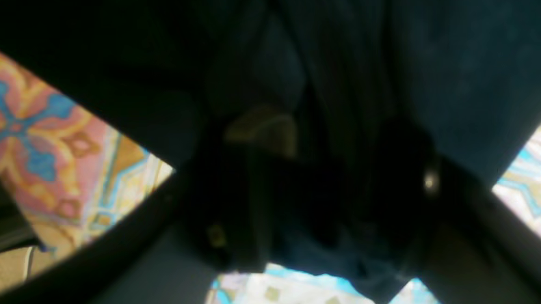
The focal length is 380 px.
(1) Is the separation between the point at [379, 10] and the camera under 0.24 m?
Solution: yes
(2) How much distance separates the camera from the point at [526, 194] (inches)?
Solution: 7.2 in or so.
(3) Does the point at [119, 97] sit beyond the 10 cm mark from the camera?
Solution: yes
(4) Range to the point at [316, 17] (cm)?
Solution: Somewhere near 16.9 cm.
